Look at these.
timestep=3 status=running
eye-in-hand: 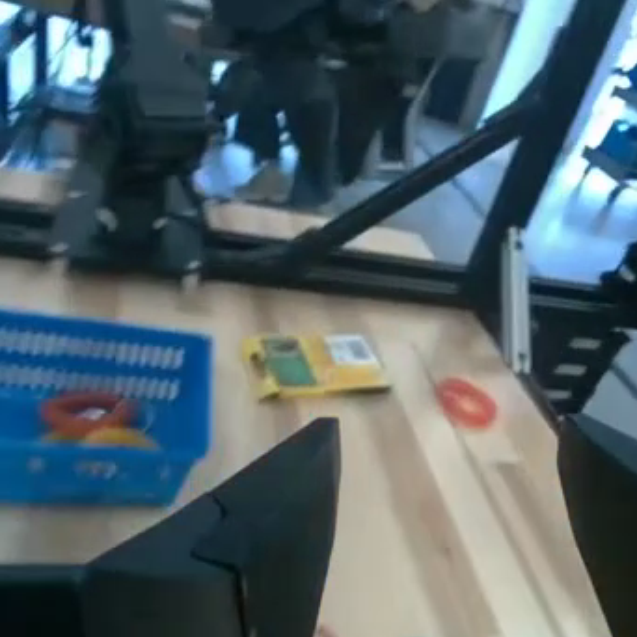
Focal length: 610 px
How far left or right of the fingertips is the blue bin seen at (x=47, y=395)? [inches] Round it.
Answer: From here, 10 inches to the left.
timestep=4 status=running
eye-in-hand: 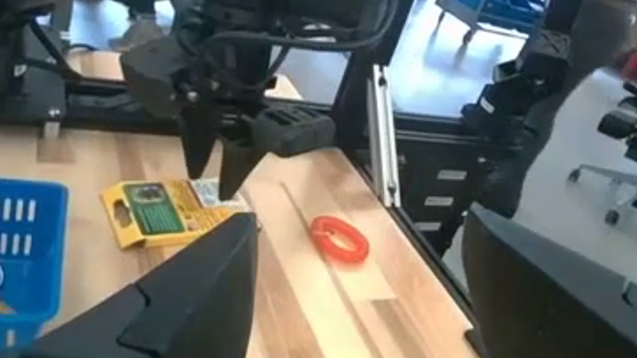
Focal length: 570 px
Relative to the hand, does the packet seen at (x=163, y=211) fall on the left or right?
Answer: The packet seen at (x=163, y=211)? left.
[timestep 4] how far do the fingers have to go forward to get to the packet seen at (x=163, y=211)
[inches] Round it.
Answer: Something like 12 inches.
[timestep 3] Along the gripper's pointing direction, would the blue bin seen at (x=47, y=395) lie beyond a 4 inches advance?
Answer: yep
